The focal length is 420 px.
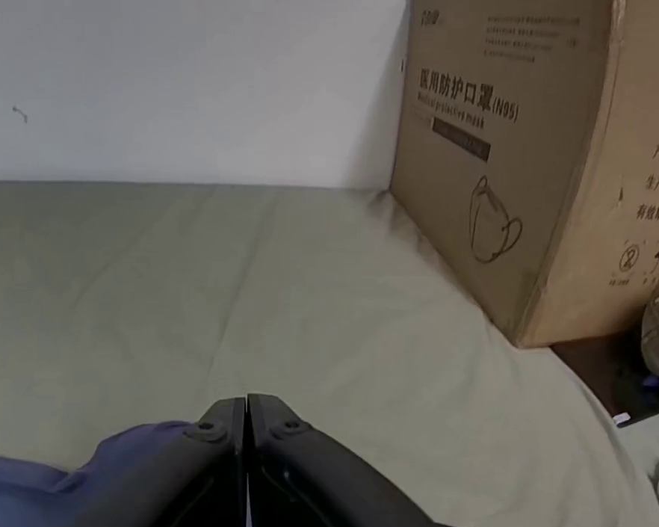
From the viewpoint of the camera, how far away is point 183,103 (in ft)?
2.96

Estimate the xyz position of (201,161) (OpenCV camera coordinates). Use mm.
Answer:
(-308, -247, 984)

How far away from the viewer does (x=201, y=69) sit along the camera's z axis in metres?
0.87

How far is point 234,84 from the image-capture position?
906 millimetres

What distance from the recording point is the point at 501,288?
628mm

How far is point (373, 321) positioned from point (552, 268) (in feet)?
0.83

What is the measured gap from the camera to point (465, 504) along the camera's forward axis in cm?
35.9

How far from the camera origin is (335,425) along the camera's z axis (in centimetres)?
42.8

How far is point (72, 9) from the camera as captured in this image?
0.72 meters

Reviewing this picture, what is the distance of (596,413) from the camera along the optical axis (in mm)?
470

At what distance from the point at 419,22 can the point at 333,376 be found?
0.79 m

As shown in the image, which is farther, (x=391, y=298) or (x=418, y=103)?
(x=418, y=103)

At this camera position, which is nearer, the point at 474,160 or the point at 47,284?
the point at 47,284

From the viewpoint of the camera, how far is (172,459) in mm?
75

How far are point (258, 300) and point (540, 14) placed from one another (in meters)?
0.56

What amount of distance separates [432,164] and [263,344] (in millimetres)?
534

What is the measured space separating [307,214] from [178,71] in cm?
44.2

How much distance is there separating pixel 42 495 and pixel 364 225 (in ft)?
2.40

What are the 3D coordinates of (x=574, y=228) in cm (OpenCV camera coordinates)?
(31.9, -3.7, 50.4)

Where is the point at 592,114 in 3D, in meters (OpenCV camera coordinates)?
(0.320, -0.163, 0.435)

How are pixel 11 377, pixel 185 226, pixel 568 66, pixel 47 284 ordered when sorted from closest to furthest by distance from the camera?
pixel 11 377, pixel 568 66, pixel 47 284, pixel 185 226

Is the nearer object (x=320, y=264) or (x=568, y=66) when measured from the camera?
(x=568, y=66)

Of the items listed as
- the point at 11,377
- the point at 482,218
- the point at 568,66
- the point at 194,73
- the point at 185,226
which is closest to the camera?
the point at 11,377
